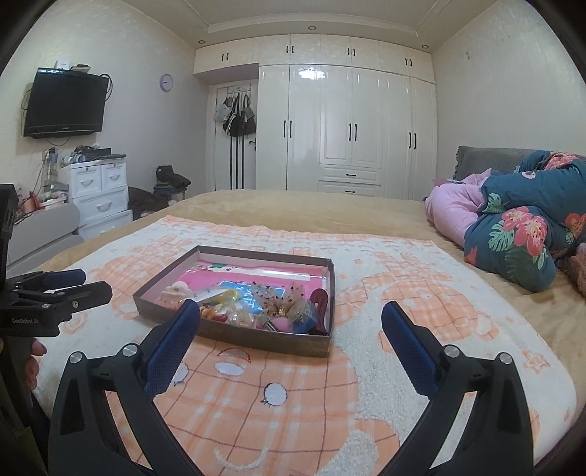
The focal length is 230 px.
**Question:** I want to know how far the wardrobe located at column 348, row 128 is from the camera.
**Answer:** Around 242.5 centimetres.

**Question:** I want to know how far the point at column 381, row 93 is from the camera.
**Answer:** Around 220.1 centimetres.

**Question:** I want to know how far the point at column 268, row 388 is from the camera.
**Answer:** Around 20.4 centimetres.

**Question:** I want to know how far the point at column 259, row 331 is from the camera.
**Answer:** Around 24.9 centimetres.

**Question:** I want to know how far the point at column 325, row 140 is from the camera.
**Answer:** Around 251.2 centimetres.

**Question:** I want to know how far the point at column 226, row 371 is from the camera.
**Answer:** Around 22.2 centimetres.

